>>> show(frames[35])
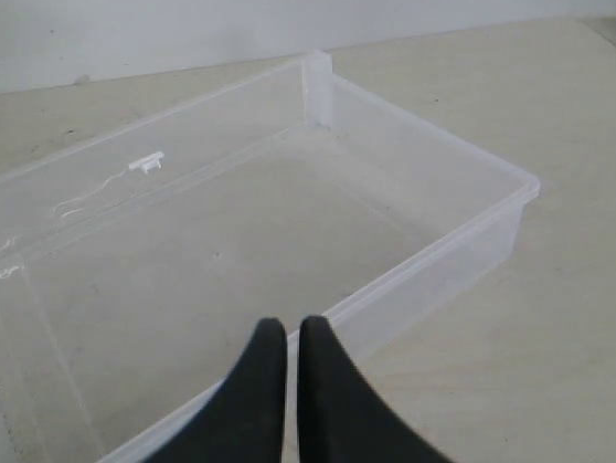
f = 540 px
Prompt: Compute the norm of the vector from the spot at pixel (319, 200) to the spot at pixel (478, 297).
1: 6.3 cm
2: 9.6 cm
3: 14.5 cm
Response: 3

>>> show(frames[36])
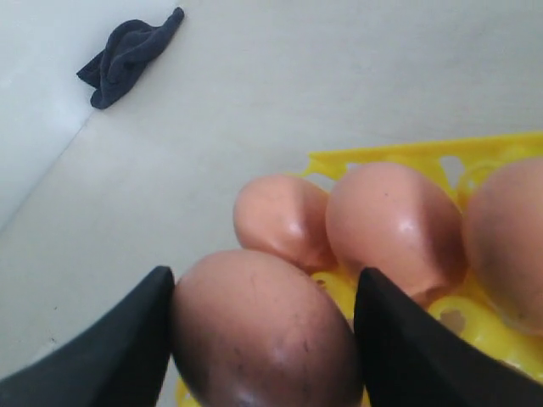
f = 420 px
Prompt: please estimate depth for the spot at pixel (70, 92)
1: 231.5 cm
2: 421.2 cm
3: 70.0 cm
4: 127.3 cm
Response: 3

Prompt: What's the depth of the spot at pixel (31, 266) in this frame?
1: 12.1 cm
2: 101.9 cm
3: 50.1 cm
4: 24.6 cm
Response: 3

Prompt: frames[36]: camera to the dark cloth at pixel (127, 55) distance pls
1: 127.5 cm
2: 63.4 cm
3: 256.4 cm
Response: 2

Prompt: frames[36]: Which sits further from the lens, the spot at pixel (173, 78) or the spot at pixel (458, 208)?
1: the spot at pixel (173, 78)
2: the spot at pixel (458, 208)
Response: 1

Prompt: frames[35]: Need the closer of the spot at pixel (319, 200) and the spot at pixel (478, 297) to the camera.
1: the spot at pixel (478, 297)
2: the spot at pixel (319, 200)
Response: 1

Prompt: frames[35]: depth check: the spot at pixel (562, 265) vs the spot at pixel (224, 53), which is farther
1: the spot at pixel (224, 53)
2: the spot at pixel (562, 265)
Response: 1

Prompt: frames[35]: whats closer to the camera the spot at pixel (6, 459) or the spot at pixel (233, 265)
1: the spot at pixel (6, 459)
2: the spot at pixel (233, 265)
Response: 1

